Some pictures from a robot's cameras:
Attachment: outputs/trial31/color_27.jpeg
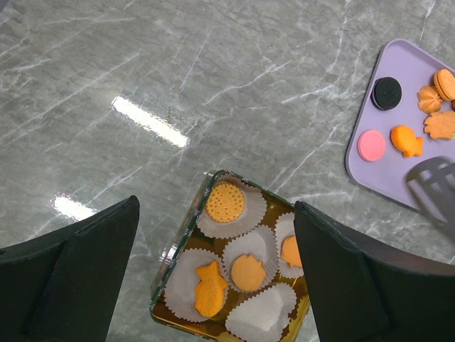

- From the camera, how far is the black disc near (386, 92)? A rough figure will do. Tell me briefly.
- Approximately 39 centimetres.
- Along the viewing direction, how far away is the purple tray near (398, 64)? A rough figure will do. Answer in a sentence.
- The purple tray near (398, 64) sits about 41 centimetres away.
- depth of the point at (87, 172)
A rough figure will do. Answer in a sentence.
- That's 31 centimetres.
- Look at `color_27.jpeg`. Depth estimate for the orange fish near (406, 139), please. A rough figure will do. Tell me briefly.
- About 39 centimetres.
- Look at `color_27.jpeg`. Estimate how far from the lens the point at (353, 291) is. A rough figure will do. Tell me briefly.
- About 8 centimetres from the camera.
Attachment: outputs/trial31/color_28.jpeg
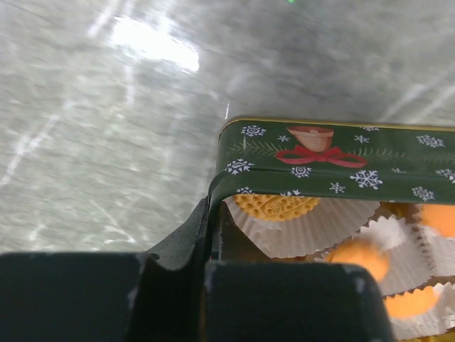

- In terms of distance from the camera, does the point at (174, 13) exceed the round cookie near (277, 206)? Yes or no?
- no
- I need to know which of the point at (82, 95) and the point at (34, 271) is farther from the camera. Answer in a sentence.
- The point at (82, 95) lies farther out.
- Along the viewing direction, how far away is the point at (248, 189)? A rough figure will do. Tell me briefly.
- About 11 centimetres from the camera.
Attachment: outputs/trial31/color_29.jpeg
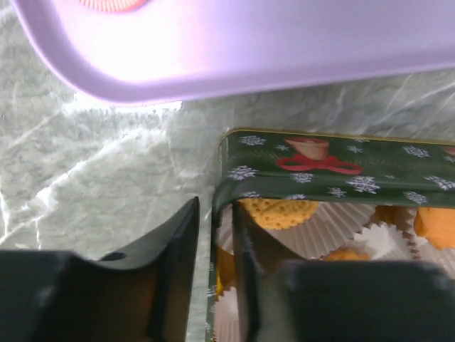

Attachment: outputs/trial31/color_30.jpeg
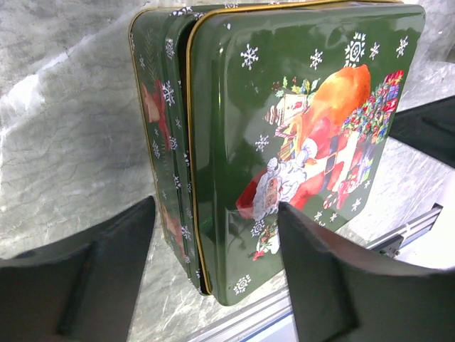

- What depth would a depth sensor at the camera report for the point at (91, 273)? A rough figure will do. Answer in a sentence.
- It's roughly 8 centimetres from the lens.
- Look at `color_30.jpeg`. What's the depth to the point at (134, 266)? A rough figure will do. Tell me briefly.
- 12 centimetres.
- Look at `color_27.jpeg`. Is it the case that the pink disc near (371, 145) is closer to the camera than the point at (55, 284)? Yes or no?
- no
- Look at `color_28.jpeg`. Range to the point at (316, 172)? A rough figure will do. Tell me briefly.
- Roughly 11 centimetres from the viewpoint.
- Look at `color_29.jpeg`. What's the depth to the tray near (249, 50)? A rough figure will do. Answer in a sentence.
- It's roughly 12 centimetres from the lens.
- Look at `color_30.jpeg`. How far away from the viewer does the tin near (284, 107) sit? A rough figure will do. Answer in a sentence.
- The depth is 13 centimetres.
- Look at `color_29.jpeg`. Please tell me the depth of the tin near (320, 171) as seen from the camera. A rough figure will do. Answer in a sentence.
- The camera is 11 centimetres from the tin near (320, 171).
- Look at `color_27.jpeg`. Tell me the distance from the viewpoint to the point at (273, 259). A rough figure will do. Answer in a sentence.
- Its depth is about 33 centimetres.
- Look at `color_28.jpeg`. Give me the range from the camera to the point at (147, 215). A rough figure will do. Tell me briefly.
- Around 19 centimetres.
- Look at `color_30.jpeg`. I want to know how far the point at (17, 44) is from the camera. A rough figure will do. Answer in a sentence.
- The point at (17, 44) sits about 12 centimetres away.
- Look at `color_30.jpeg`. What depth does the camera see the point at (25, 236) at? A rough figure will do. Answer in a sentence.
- I'd estimate 16 centimetres.
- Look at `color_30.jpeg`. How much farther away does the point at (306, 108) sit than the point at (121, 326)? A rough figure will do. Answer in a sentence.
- Depth difference is 3 centimetres.
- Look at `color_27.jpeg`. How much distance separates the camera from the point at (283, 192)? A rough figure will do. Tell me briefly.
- Somewhere near 37 centimetres.
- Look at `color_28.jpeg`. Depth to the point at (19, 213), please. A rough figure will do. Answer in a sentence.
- I'd say 20 centimetres.
